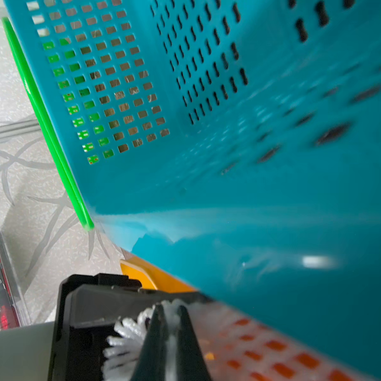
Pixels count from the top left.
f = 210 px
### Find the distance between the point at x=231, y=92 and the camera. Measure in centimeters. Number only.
14.8

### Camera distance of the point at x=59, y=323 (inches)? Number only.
4.9

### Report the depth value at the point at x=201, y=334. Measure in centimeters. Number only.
9.5

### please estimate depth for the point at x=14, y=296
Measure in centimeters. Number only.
58.8

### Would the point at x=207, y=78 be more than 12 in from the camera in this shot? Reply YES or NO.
NO

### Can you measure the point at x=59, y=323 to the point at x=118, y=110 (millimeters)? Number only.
158

